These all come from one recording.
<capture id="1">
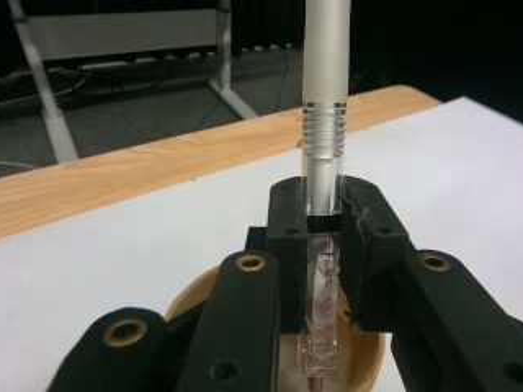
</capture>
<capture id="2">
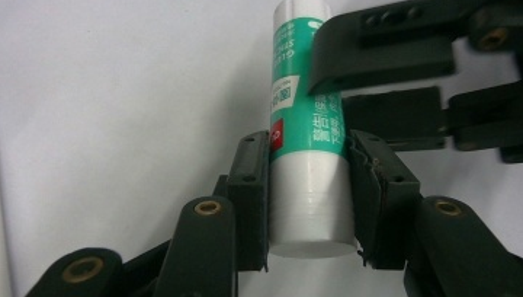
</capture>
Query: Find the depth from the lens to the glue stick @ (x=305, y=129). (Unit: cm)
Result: 8.3 cm
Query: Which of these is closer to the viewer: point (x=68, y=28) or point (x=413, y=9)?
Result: point (x=413, y=9)
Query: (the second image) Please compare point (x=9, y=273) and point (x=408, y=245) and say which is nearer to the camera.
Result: point (x=408, y=245)
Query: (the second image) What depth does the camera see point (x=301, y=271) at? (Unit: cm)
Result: 14.8 cm
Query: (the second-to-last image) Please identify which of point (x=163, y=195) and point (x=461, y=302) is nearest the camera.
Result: point (x=461, y=302)
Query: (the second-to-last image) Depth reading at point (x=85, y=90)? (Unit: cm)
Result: 173.1 cm
